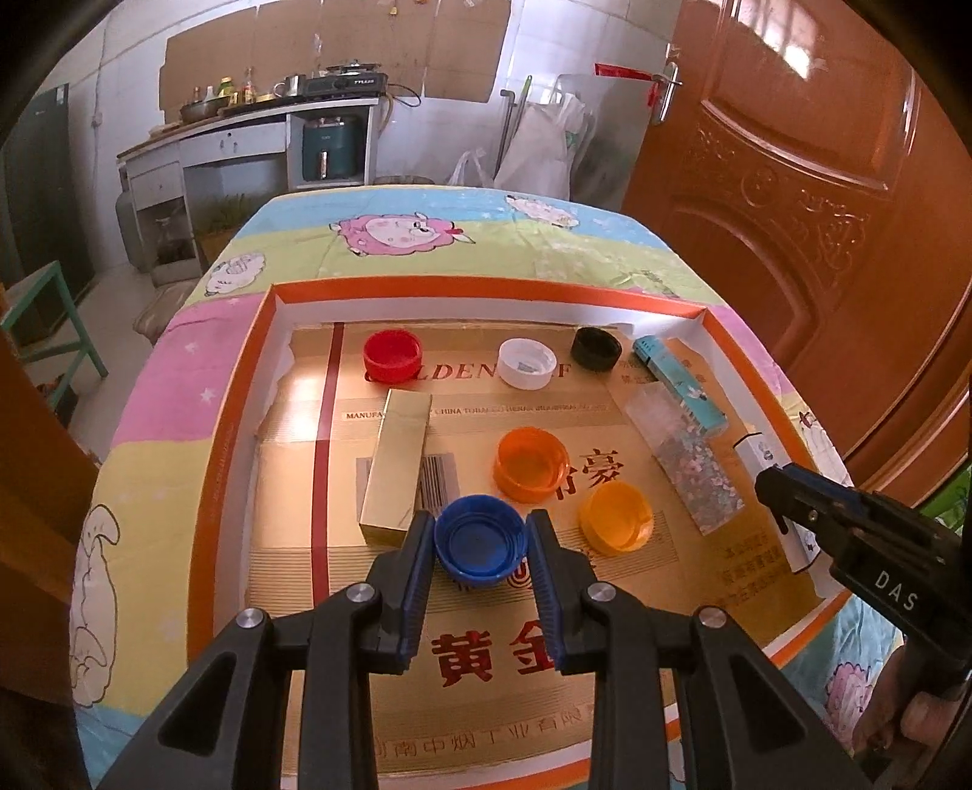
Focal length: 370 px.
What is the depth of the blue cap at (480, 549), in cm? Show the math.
Real size ≈ 3.1 cm
Edges: (480, 494), (480, 587)
Apparent size = 587 - 494 = 93 px
Depth = focal length × real size / apparent size = 370 × 3.1 / 93 = 12.3 cm
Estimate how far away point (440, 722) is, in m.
0.095
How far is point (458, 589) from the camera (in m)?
0.125
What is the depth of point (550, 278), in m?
0.285
